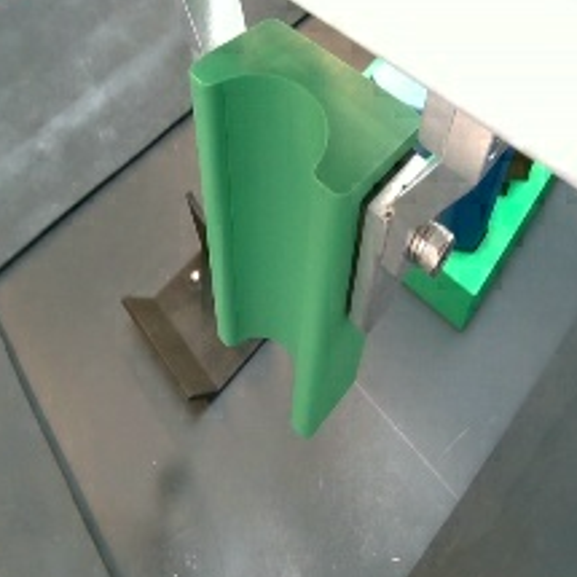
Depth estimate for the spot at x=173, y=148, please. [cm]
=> Around 57.4 centimetres.
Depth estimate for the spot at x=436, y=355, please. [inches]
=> Around 16.2 inches.
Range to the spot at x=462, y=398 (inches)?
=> Around 15.4 inches.
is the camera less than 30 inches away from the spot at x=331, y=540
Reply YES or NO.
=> YES.
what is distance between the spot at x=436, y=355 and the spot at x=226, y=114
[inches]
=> Around 13.3 inches.
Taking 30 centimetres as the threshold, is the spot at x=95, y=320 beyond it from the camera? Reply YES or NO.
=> YES.
